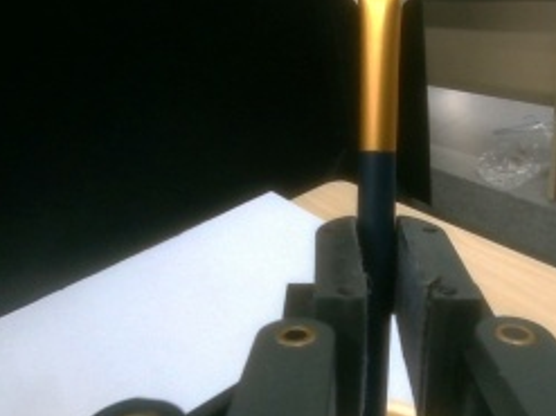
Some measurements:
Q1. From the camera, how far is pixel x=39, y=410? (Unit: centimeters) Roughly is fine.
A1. 36 centimeters

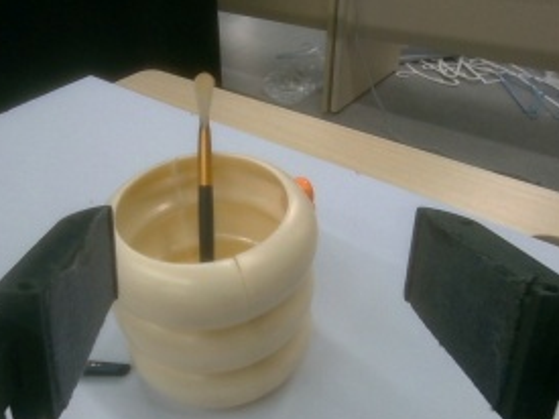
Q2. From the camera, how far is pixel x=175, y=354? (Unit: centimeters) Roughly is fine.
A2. 19 centimeters

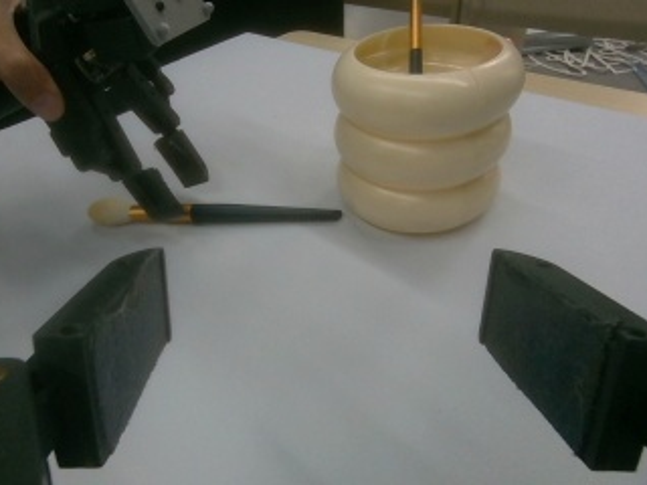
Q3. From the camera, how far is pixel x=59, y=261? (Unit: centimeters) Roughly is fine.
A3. 28 centimeters

